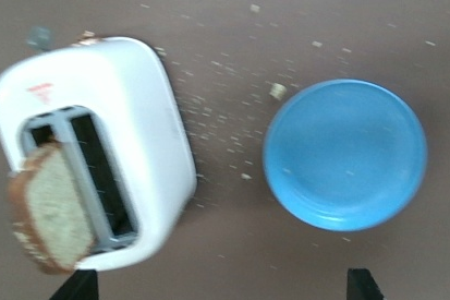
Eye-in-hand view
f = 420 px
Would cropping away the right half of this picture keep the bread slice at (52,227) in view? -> Yes.
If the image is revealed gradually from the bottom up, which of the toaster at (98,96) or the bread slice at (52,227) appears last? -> The toaster.
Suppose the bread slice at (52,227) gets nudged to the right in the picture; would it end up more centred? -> Yes.
